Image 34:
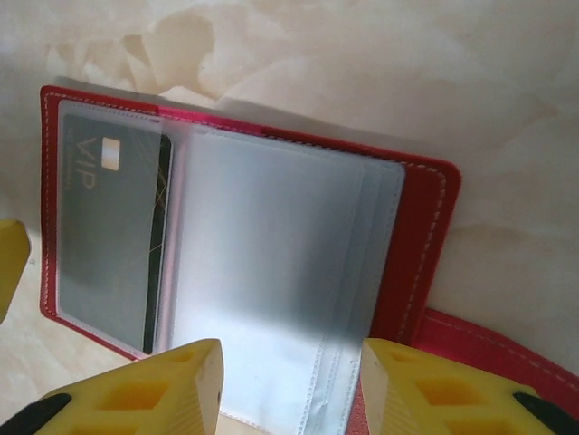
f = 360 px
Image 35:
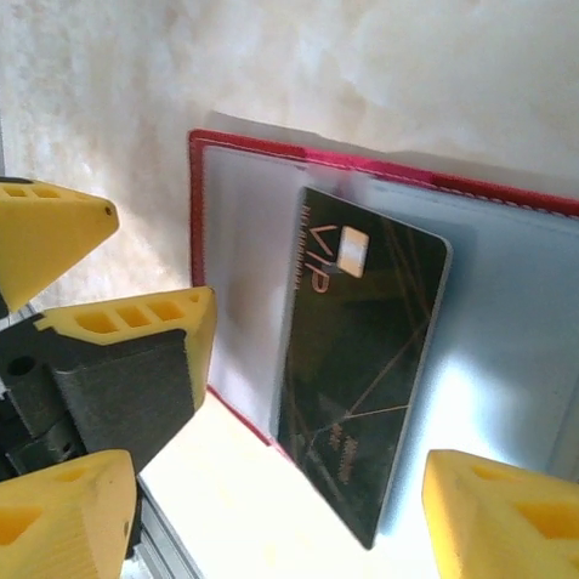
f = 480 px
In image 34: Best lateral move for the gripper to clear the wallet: right.
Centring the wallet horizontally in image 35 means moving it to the left.
